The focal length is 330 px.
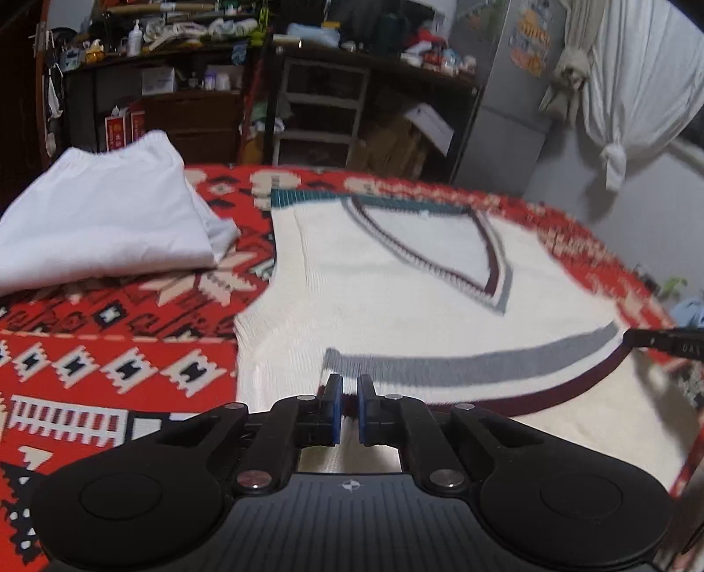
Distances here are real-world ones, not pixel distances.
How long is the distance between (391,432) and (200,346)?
14.3cm

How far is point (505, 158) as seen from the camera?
4.963 ft

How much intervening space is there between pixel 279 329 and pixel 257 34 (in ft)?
5.141

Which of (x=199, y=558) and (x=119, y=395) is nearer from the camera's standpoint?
(x=199, y=558)

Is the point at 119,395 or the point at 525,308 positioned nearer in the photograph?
the point at 119,395

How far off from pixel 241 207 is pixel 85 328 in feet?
0.693

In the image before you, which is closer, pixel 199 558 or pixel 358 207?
pixel 199 558

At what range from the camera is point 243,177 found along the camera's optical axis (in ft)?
1.286

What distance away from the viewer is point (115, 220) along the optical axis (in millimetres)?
211

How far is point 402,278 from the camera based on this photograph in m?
0.267

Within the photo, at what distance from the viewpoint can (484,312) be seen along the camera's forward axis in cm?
25.7

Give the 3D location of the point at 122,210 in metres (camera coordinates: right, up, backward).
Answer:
(-0.203, 0.085, -0.225)

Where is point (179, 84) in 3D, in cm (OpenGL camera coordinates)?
(-85.5, 109.3, -115.1)

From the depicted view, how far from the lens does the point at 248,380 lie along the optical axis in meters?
0.163

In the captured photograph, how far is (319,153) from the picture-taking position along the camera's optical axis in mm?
1685

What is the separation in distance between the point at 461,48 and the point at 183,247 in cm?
192.3

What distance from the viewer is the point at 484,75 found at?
1.199m

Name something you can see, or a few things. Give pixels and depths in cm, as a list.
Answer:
- folded white garment (101, 219): 20.7 cm
- knit vest (395, 282): 25.9 cm
